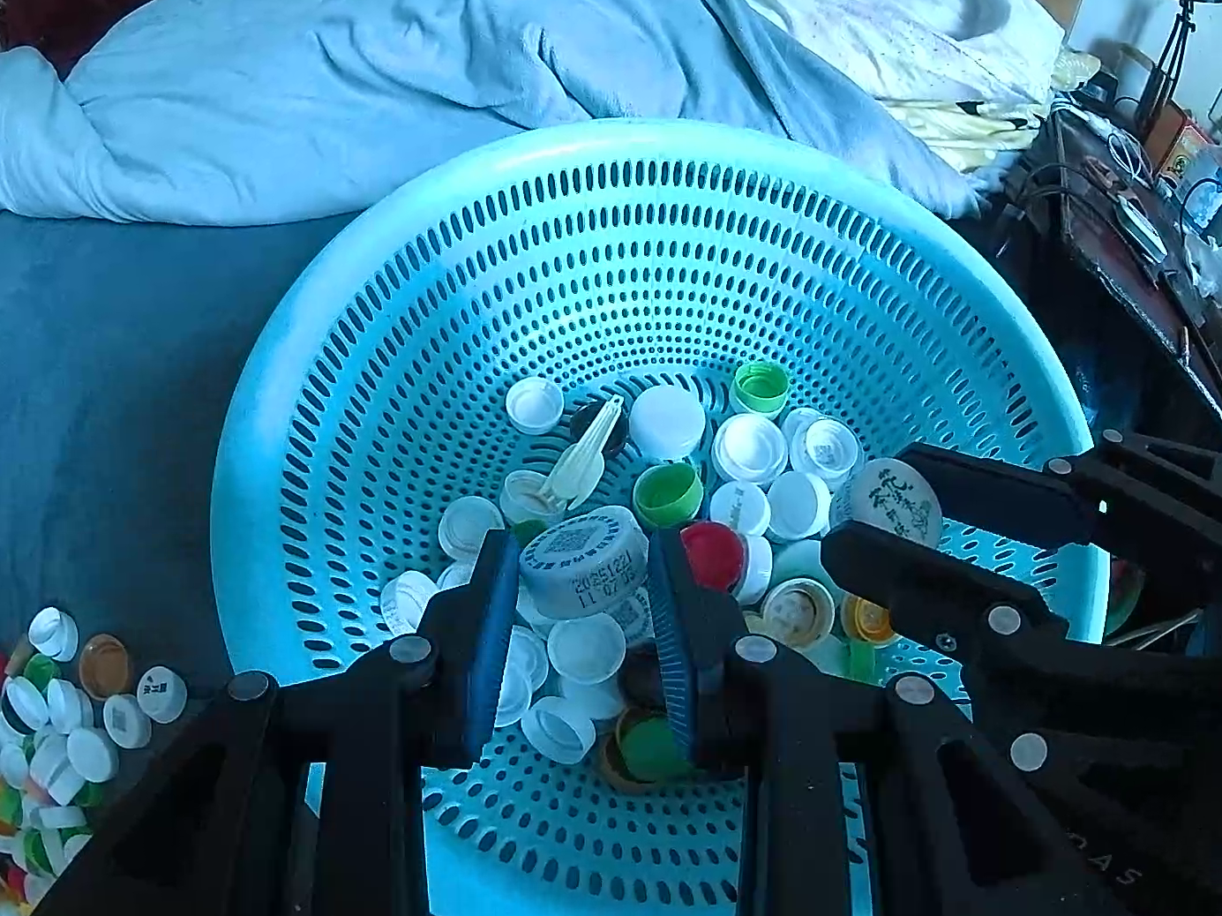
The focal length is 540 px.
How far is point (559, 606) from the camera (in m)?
0.12
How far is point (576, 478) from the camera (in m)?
0.25
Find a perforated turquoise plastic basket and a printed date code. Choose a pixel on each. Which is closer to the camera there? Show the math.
Perforated turquoise plastic basket: at (435, 309), depth ≈ 25.1 cm
Printed date code: at (582, 574), depth ≈ 11.4 cm
Compare the depths: 11.4 < 25.1
Closer to the camera: printed date code
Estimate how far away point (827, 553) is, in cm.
11.4
